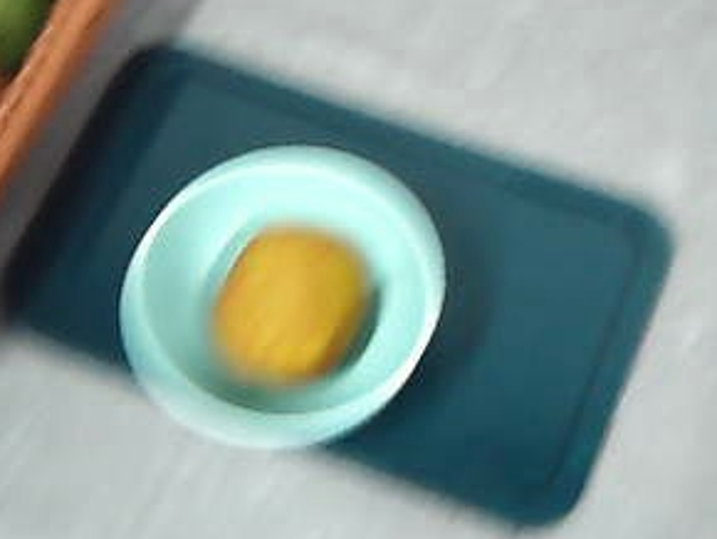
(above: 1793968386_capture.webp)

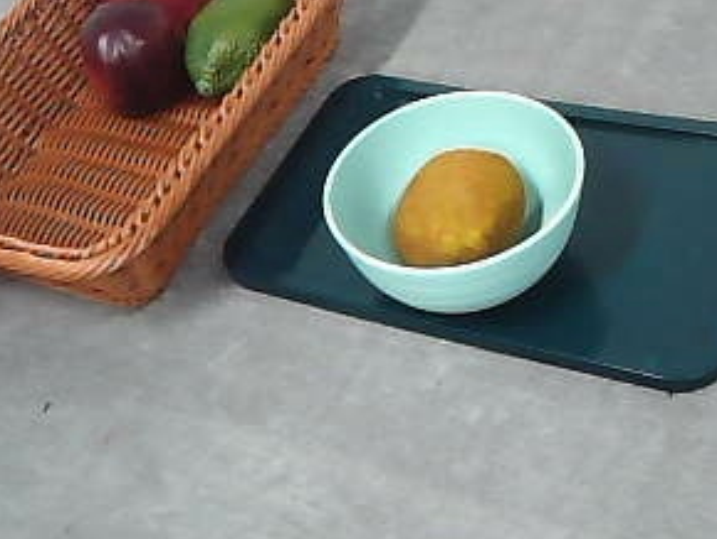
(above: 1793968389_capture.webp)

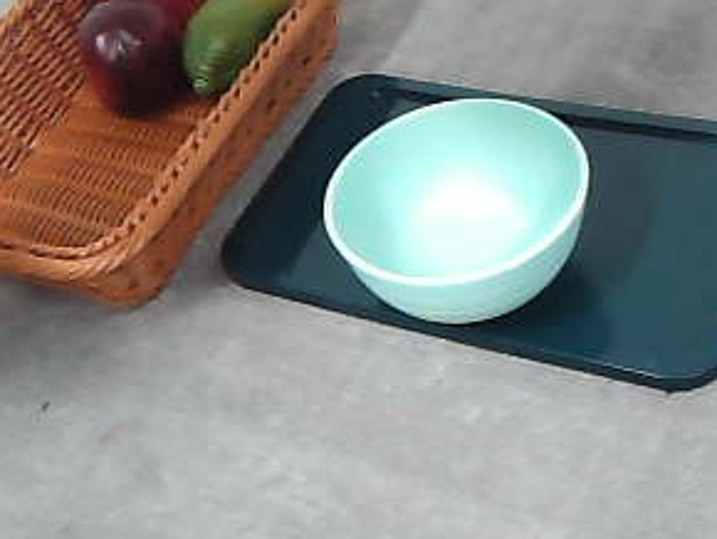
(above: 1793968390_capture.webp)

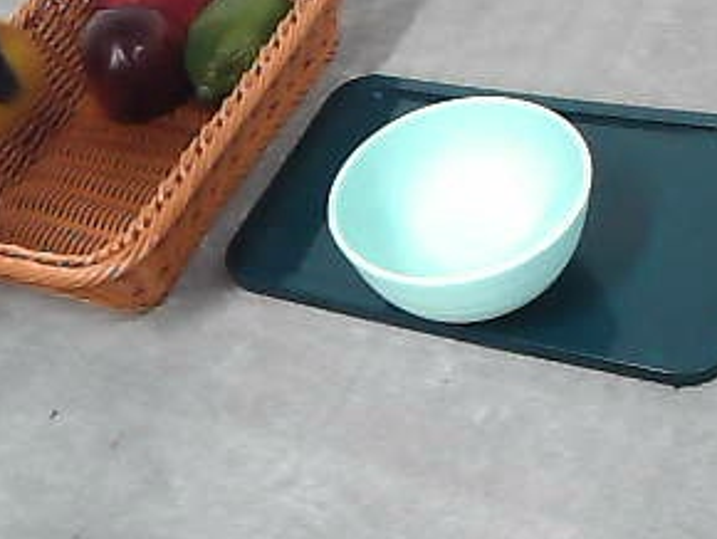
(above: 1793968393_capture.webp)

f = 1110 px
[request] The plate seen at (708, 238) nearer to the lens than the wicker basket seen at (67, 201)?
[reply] Yes.
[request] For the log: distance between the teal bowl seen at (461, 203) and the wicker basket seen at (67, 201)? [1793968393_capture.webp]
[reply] 9.3 inches.
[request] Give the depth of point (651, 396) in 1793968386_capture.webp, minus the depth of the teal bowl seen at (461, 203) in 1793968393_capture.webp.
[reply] -3.6 inches.
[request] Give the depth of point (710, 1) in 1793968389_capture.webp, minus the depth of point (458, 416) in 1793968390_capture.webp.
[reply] 6.1 inches.
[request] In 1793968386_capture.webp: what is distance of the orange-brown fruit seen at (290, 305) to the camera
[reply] 17.4 inches.
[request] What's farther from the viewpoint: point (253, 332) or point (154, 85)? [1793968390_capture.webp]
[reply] Point (154, 85).
